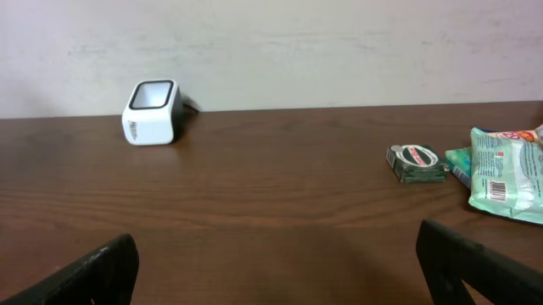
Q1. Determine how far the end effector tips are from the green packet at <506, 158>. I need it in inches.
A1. ~14.4 inches

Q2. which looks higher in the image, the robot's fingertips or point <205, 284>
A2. the robot's fingertips

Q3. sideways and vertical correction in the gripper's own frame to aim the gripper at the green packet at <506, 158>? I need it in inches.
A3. 11.1 inches right, 2.8 inches down

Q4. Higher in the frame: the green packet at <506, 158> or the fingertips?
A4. the green packet at <506, 158>

